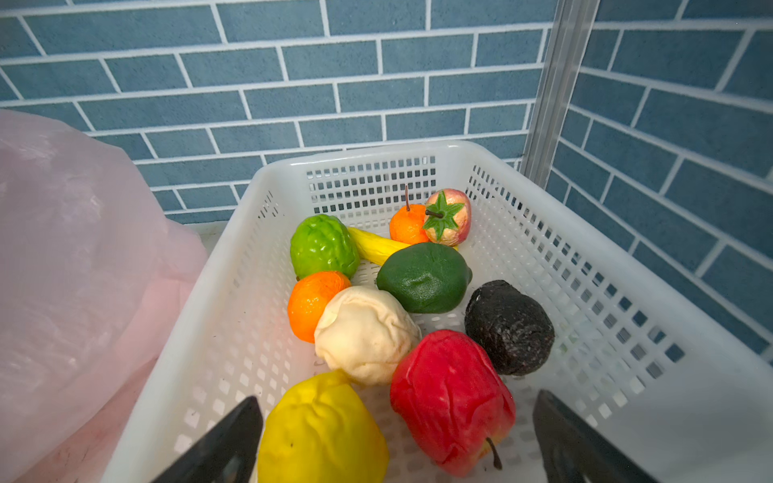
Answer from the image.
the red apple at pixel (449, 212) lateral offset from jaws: 60 mm right
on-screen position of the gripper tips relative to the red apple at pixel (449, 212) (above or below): below
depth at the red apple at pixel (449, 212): 271 mm
